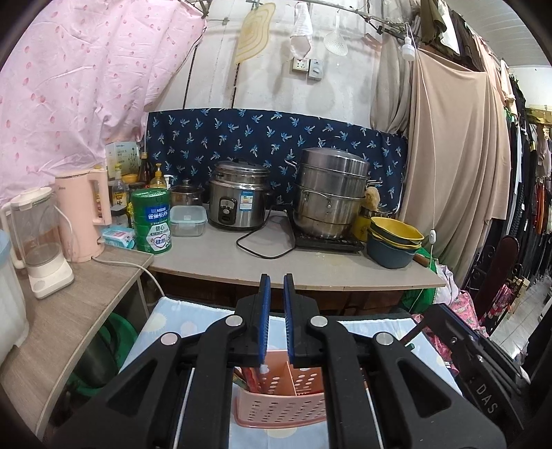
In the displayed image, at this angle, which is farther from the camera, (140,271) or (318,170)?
(318,170)

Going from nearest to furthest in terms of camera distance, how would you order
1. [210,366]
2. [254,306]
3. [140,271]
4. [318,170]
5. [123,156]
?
1. [210,366]
2. [254,306]
3. [140,271]
4. [318,170]
5. [123,156]

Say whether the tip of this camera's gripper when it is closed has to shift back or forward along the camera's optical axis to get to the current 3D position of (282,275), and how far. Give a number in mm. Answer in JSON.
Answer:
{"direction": "forward", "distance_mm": 467}

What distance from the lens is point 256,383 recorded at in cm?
16.2

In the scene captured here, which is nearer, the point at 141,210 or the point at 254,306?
the point at 254,306

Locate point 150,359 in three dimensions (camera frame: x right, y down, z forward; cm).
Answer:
(-4.1, 4.4, 4.9)

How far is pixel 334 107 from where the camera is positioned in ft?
3.432

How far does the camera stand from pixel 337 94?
1.018 m

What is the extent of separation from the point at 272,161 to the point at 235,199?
35.4 cm

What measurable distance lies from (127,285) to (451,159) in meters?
1.501

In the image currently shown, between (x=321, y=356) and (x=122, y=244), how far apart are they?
2.225 feet

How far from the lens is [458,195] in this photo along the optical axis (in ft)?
2.953

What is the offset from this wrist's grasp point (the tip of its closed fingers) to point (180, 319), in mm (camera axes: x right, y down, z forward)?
(-205, 169, 256)

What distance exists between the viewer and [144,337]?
314 millimetres

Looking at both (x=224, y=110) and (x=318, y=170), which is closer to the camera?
(x=318, y=170)

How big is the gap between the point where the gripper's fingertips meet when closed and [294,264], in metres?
0.548

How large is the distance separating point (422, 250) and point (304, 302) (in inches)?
49.29

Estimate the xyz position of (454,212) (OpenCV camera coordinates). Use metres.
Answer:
(1.066, -0.066, 0.939)

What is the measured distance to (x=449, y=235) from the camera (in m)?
0.992

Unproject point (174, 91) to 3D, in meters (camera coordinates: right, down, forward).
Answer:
(-0.586, -0.762, 0.943)

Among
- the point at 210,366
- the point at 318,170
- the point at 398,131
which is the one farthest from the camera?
the point at 398,131

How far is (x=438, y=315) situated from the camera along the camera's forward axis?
0.368 feet

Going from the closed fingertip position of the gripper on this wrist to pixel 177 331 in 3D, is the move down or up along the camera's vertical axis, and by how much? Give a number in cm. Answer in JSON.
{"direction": "down", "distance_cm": 18.1}

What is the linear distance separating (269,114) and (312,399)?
41.71 inches

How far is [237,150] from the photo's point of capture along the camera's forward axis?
100.0cm

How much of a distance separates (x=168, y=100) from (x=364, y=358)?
52.99 inches

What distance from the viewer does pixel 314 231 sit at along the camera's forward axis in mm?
785
